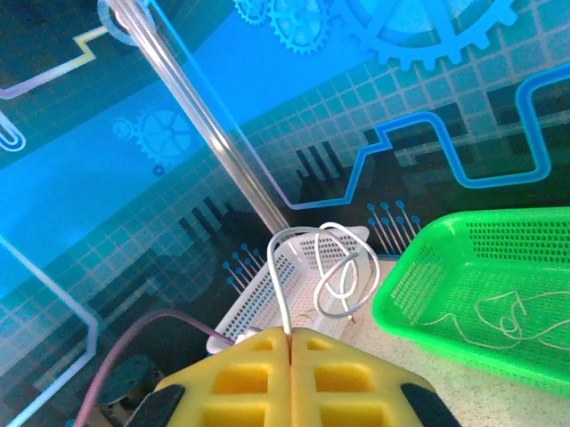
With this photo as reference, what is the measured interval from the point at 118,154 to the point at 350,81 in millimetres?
532

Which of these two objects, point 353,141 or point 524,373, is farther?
point 353,141

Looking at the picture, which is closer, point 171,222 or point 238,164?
point 171,222

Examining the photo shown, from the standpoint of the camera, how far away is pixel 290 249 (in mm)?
883

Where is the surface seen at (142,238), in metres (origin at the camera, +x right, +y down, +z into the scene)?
(-0.332, 0.050, 0.805)

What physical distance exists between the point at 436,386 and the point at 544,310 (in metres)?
0.184

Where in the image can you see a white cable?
(276, 284)

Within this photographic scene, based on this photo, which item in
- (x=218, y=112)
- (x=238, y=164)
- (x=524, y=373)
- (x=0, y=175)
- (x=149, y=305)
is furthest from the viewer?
(x=238, y=164)

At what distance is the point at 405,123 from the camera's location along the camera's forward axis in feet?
1.875

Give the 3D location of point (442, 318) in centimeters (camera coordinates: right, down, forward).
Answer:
(25.2, 16.4, 55.9)

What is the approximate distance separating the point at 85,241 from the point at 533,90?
2.702ft

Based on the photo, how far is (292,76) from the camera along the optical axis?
0.655 meters

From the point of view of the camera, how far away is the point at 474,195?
576mm

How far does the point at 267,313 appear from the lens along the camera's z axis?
804 millimetres

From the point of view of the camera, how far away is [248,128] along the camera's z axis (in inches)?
33.27

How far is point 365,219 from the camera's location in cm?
79.0

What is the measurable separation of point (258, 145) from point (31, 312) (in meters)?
0.593

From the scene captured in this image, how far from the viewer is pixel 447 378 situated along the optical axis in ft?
1.591
